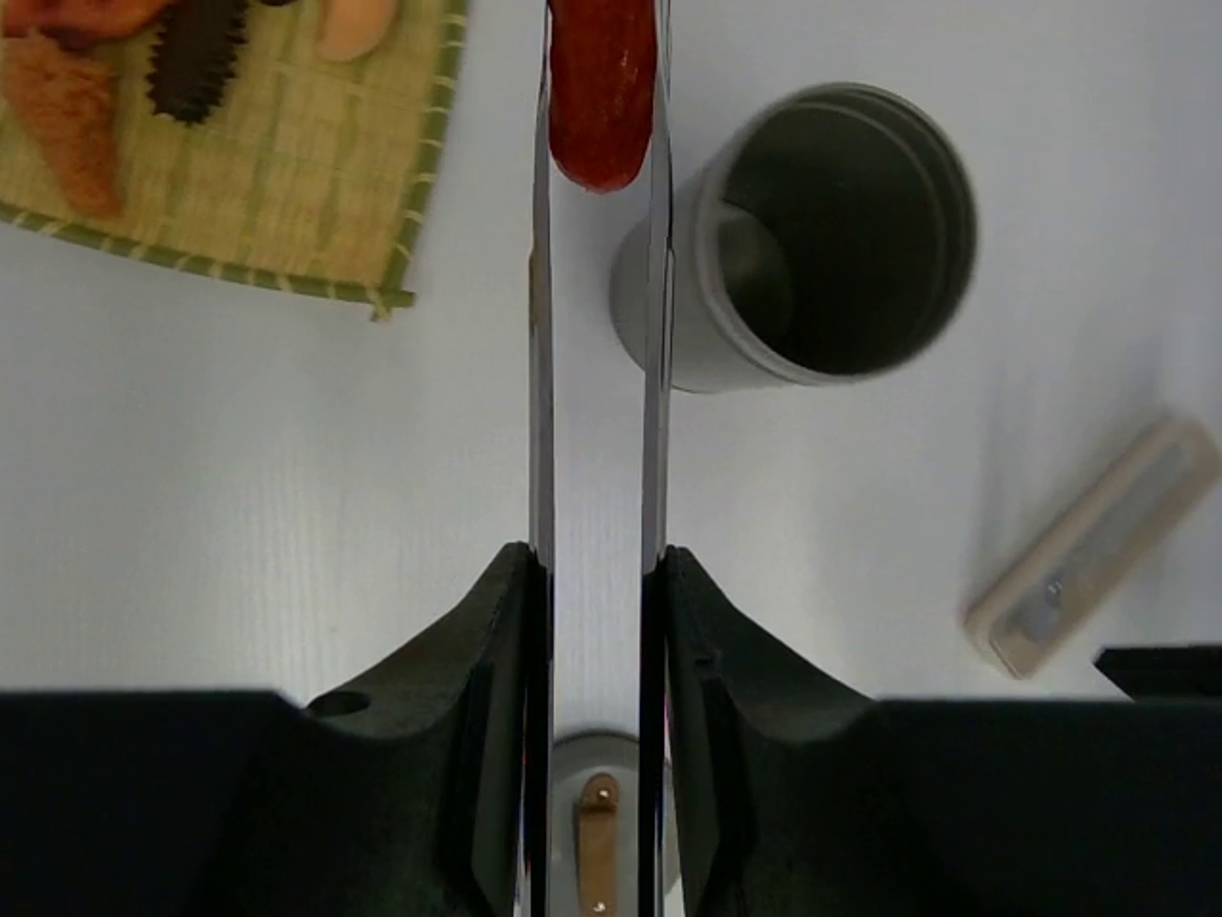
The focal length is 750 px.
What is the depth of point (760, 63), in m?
0.41
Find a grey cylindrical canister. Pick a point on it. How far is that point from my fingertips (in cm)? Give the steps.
Where the fingertips would meet: at (604, 562), depth ≈ 14.9 cm
Grey cylindrical canister: at (825, 234), depth ≈ 35.4 cm
Ahead = object depth − fingertip depth = 35.4 − 14.9 = 20.5 cm
Right of the fingertips ≈ 10.3 cm
Down from the fingertips ≈ -13.0 cm
Straight-line distance = √(ahead² + right² + down²) = √(20.5² + 10.3² + (-13.0)²) = 26.4 cm
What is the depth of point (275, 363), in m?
0.36
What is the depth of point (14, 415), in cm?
34.1
